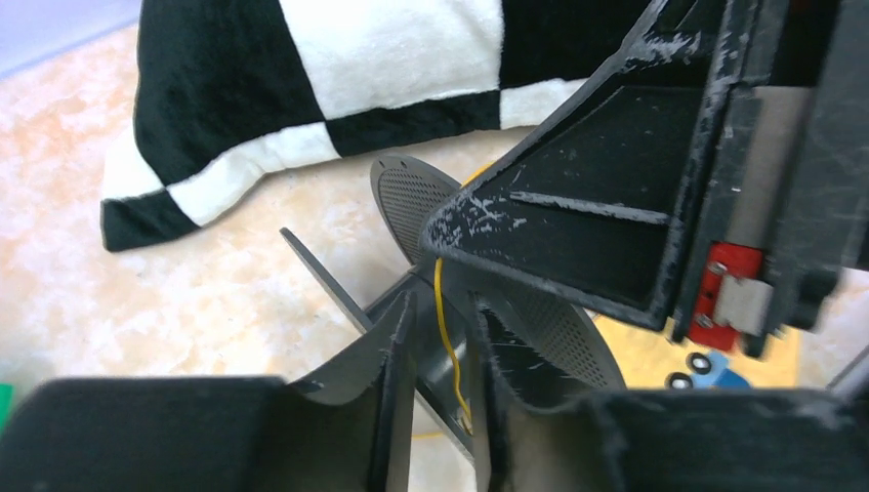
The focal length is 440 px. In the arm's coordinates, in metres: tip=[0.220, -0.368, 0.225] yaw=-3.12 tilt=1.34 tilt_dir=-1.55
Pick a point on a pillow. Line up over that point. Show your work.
Pillow: at (288, 84)
Going straight down, the gripper lands at: (443, 396)
Gap right in the picture ≈ -0.116 m
Gap up in the picture ≈ 0.210 m
Picture right, in the arm's axes = (cos(yaw), sin(yaw)) = (cos(-3.12), sin(-3.12)) = (-1.000, -0.022)
Picture up, in the arm's axes = (-sin(yaw), cos(yaw)) = (0.022, -1.000)
Move = gap right × picture right + gap up × picture up = -0.116 × (-1.000, -0.022) + 0.210 × (0.022, -1.000) = (0.121, -0.207) m
New position = tip + move = (0.220, -0.368) + (0.121, -0.207) = (0.341, -0.575) m
Distance to move = √(0.121² + (-0.207)²) = 0.240 m
Lined up already (within 0.02 m)? 0.240 ≥ 0.02, so no
